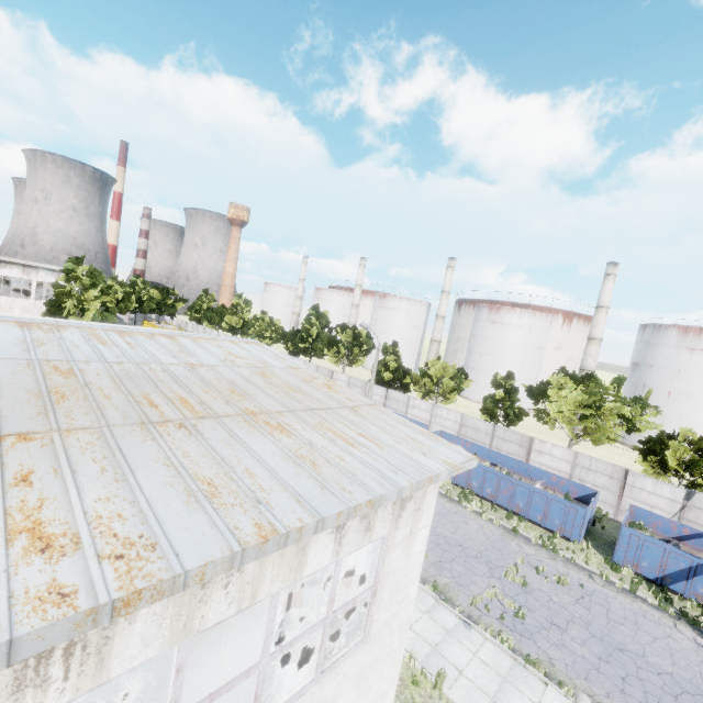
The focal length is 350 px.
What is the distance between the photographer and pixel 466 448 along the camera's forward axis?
95.7 feet

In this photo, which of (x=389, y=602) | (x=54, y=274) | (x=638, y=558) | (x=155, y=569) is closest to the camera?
(x=155, y=569)

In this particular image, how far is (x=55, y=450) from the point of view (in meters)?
3.87

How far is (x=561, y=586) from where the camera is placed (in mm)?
16297

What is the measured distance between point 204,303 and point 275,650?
7929 centimetres

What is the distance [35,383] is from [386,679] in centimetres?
814

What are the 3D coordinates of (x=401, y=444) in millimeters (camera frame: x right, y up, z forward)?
(942, -1749, 6625)

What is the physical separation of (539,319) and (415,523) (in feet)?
200

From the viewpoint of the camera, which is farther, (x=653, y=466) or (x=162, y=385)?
(x=653, y=466)

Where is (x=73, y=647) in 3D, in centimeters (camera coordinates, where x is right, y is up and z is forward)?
(-216, -229, 272)

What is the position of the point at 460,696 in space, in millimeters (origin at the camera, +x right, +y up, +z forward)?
(3236, -10227, 10406)

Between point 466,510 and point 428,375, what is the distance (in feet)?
63.1

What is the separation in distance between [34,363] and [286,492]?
5.12 m

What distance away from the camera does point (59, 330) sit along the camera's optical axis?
8.02 m

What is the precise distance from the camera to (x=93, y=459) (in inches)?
153

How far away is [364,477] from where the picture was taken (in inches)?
199

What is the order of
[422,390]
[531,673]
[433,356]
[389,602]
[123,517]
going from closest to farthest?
1. [123,517]
2. [389,602]
3. [531,673]
4. [422,390]
5. [433,356]

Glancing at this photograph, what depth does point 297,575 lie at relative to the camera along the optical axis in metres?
4.41

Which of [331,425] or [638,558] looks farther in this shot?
[638,558]

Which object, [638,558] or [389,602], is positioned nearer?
[389,602]

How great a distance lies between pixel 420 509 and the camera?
6484 millimetres

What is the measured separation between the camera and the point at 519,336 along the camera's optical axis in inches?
2312

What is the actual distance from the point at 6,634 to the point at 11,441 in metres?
2.49
